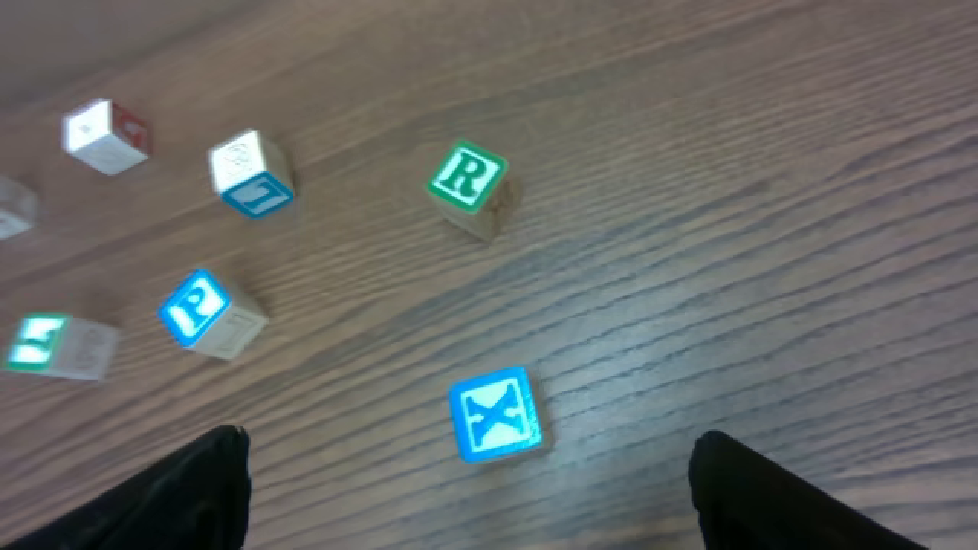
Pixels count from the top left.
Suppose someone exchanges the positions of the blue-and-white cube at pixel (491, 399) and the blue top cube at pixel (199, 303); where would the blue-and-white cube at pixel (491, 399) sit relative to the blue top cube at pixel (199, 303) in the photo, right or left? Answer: Left
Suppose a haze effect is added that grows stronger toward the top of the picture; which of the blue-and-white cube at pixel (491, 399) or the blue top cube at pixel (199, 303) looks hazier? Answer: The blue top cube
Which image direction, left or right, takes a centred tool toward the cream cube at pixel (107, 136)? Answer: Left
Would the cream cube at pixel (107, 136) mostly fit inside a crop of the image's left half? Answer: Yes
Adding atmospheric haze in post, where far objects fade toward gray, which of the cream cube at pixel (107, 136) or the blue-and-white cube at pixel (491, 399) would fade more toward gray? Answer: The cream cube
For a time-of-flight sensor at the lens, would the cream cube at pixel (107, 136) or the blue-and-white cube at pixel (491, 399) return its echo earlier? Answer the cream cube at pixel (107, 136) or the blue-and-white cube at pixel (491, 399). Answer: The blue-and-white cube
